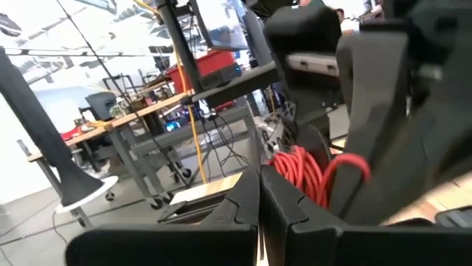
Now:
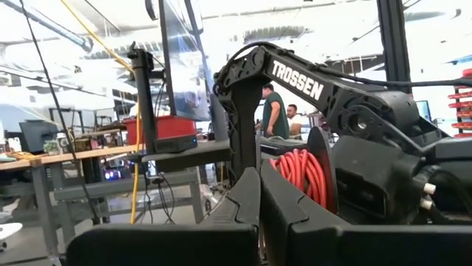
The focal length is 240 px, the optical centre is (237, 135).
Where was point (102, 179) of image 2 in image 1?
[165, 131]
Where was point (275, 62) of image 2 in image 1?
out of view
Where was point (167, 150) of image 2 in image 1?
[213, 85]
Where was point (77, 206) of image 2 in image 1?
[153, 157]
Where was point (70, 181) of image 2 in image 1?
[140, 137]
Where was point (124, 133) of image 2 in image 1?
[171, 84]
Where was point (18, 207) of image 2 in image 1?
[111, 165]
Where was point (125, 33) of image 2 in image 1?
out of view
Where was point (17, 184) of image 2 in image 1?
[103, 148]
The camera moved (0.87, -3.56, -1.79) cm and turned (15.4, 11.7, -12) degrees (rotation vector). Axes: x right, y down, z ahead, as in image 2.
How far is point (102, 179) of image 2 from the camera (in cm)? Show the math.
Same point in image 1: (165, 131)
Lens distortion: small
Without the rotation = (165, 131) rotated by (-15.4, -11.7, 12) degrees = (100, 177)
Parallax in x = 100 - 102 = -2 px, too small to triangulate
Depth ≈ 220.0 cm
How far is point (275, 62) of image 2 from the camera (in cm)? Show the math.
Same point in image 1: out of view, so can't triangulate
Depth ≈ 33.2 cm
